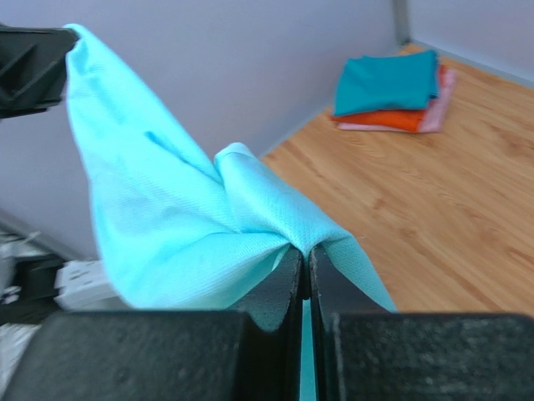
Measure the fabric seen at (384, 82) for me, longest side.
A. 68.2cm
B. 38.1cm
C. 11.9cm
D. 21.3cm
D.
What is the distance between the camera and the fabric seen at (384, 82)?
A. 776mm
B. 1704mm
A.
